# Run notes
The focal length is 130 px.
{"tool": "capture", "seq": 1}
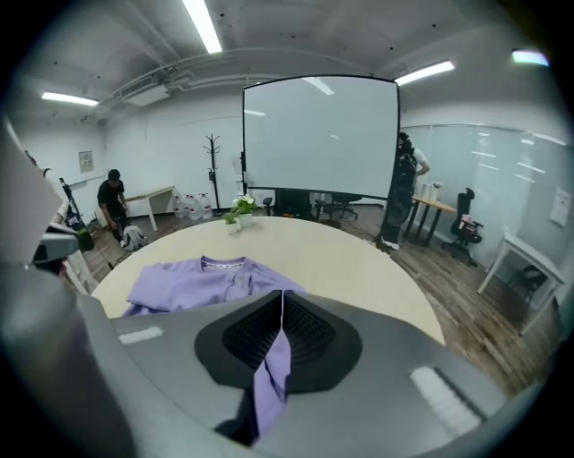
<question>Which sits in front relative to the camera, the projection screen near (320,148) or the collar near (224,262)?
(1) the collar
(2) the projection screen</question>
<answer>1</answer>
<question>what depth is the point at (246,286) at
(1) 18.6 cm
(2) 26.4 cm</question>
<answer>2</answer>
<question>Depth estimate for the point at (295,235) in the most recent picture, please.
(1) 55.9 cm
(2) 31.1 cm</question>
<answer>1</answer>
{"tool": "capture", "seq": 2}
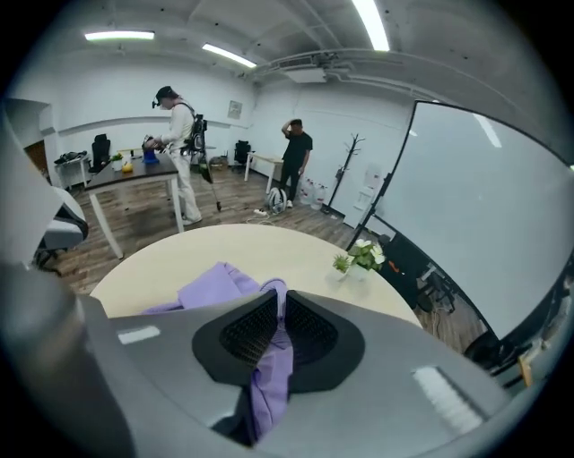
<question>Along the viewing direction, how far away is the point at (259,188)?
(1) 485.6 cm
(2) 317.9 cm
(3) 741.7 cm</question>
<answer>2</answer>
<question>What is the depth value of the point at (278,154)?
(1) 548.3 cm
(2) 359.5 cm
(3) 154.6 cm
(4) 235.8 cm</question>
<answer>2</answer>
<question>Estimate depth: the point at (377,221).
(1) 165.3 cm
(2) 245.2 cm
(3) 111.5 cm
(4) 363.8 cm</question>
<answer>2</answer>
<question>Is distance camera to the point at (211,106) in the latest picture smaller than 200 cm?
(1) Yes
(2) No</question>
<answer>2</answer>
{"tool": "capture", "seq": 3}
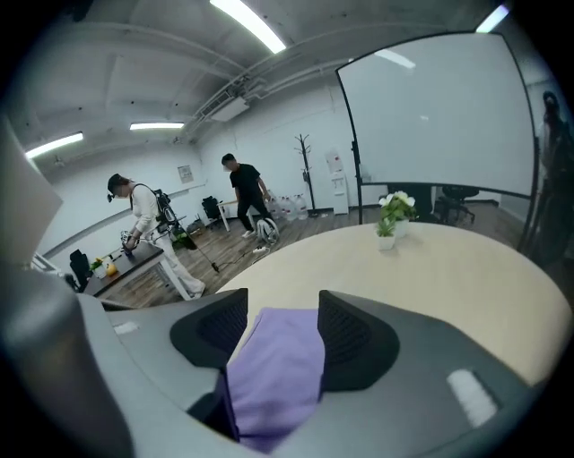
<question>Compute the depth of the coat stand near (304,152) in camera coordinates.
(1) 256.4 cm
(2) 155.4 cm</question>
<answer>1</answer>
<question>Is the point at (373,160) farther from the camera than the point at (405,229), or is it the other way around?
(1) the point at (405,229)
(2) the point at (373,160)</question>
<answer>2</answer>
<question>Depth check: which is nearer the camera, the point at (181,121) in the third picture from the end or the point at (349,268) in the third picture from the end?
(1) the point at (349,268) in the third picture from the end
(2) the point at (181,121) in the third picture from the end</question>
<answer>1</answer>
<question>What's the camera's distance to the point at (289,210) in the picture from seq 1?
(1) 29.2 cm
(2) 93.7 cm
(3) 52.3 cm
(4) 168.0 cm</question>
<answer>4</answer>
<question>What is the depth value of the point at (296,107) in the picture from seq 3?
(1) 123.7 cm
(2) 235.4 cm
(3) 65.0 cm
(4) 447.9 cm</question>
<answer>2</answer>
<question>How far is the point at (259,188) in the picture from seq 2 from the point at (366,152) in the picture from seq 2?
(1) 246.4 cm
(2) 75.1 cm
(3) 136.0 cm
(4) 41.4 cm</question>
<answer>1</answer>
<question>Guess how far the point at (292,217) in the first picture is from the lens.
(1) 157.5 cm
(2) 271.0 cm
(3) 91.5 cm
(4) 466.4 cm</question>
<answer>1</answer>
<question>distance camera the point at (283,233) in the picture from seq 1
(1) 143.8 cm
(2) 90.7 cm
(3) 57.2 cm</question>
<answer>3</answer>
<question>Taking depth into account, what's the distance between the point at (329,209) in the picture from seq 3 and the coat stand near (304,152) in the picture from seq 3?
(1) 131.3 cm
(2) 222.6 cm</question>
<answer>1</answer>
